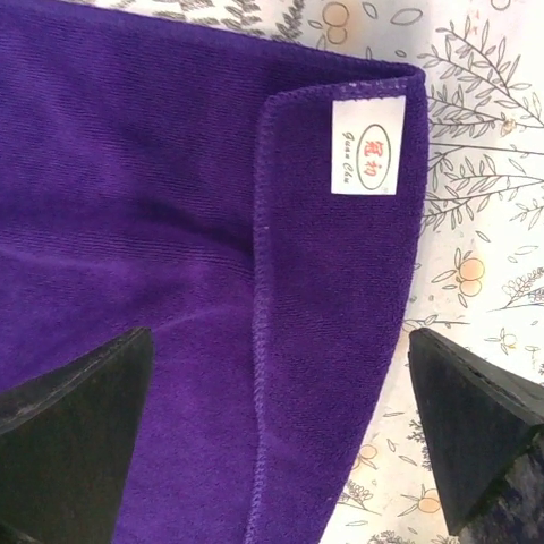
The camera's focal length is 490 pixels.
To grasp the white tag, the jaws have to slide right.
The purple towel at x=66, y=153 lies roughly 0.11 metres from the fingertips.
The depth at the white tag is 0.16 metres.
